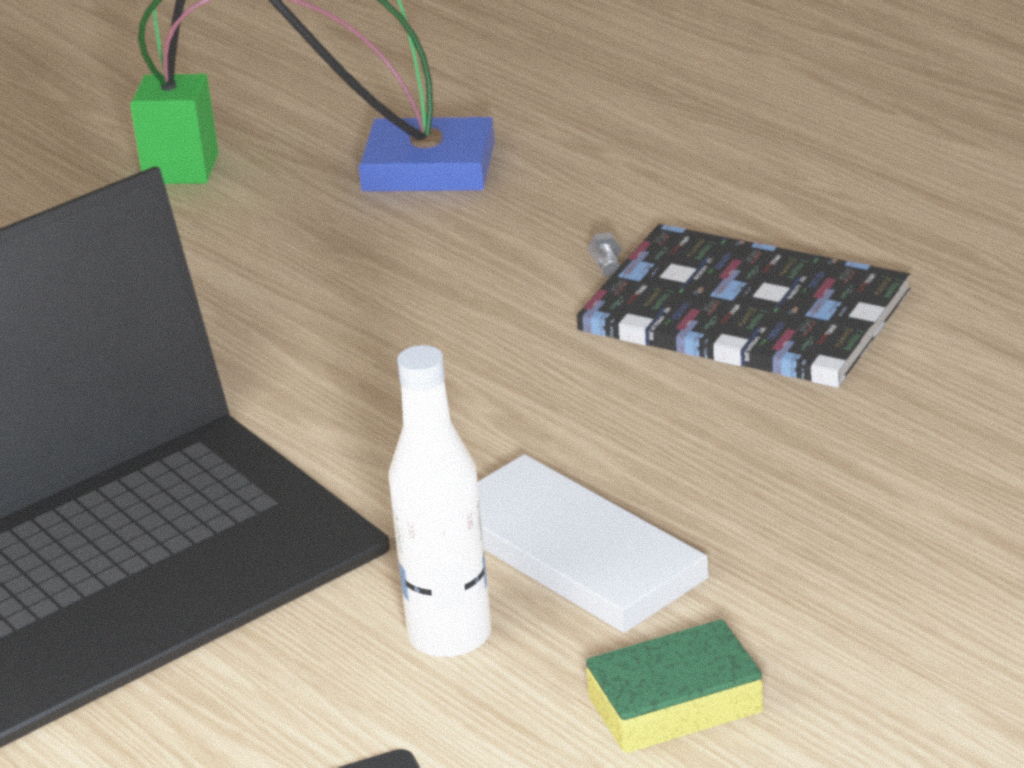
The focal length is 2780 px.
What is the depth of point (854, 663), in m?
1.914
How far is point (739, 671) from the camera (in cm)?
186.1
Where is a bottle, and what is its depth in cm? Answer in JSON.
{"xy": [437, 517], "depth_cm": 188.7}
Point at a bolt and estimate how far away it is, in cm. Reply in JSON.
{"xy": [605, 252], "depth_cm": 236.1}
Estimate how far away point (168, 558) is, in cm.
205.3
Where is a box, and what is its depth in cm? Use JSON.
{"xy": [583, 544], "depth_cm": 201.5}
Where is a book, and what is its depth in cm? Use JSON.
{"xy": [746, 304], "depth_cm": 228.3}
